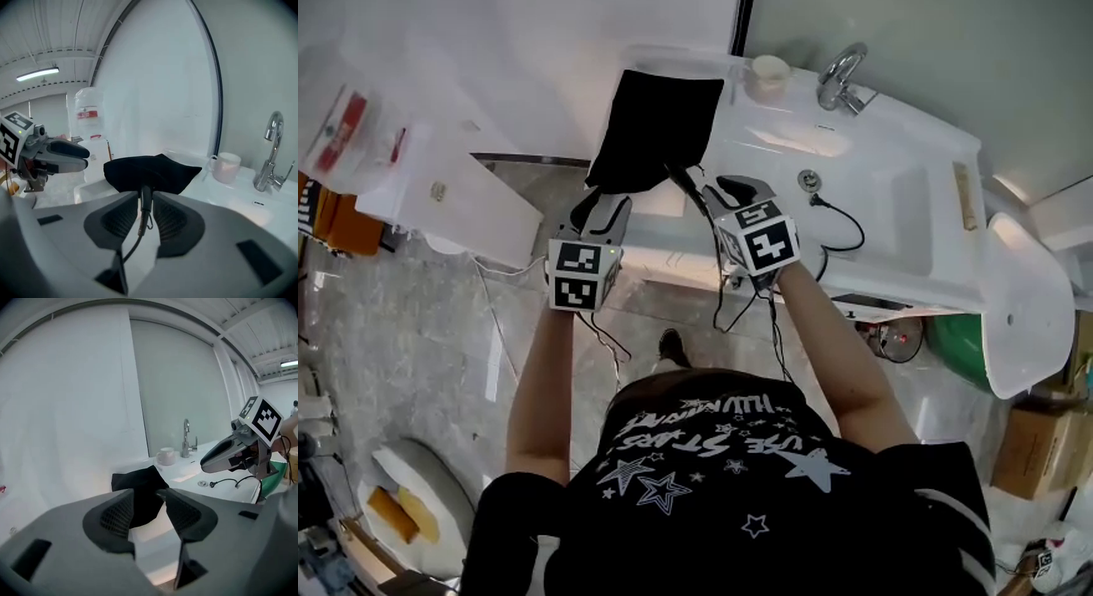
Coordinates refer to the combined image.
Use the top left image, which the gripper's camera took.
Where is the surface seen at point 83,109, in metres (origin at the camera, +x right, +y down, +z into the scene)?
(-0.542, -0.338, 0.593)

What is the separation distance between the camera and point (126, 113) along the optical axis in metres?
0.861

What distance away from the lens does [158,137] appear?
1.956 feet

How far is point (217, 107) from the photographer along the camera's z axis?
34.5 cm

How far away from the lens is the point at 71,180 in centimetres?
140.2

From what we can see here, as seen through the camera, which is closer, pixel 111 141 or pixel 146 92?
pixel 146 92

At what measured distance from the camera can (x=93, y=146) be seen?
70.2 centimetres

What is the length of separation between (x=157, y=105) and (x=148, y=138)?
0.818ft

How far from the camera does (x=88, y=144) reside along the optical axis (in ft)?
2.201

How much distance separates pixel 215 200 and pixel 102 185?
1.394 feet

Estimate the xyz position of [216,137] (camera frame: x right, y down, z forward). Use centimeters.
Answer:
(34.7, -5.7, 39.1)

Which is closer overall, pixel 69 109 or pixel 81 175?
pixel 81 175

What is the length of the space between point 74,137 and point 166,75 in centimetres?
368.4

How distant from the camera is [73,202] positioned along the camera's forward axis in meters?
0.946

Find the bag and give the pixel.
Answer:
[151,169]

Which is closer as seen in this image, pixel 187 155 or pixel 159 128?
pixel 187 155

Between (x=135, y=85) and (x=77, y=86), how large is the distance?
3.645 m

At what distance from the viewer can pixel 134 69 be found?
63.5cm
